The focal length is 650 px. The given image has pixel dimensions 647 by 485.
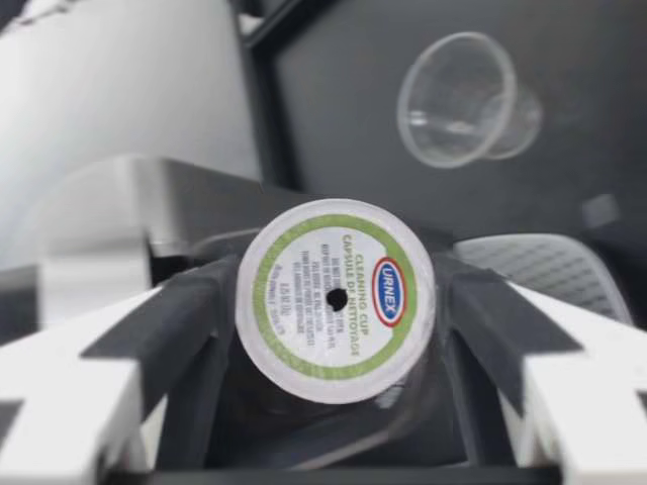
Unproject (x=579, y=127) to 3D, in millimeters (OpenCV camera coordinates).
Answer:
(160, -76, 438)

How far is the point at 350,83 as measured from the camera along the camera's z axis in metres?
0.601

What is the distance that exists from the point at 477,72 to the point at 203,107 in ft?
1.338

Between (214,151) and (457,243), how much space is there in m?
0.385

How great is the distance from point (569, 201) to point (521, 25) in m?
0.138

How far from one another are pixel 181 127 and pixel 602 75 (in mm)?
531

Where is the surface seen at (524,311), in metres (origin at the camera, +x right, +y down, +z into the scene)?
(0.024, 0.010, 0.086)

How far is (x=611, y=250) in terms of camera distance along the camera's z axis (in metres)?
0.419

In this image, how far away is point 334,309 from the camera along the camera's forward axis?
0.130 meters

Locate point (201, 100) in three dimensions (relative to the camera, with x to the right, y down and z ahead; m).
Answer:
(-0.172, -0.168, 0.781)

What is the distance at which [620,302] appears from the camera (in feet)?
1.254

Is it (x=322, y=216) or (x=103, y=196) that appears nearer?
(x=322, y=216)

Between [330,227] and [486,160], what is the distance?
1.243 feet

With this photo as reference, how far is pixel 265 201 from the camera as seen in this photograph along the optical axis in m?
0.368

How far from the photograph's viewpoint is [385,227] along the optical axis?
134mm

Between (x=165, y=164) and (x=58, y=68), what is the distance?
1.783ft

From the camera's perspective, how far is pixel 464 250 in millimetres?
465

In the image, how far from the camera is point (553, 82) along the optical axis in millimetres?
455

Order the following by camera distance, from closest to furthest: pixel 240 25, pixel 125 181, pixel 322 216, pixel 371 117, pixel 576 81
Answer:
pixel 322 216
pixel 125 181
pixel 576 81
pixel 371 117
pixel 240 25

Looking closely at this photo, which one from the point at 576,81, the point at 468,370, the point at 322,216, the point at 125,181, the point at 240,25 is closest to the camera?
the point at 468,370

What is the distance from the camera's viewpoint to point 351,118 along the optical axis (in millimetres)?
598

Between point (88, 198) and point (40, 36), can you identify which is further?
point (40, 36)

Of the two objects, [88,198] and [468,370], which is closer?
[468,370]
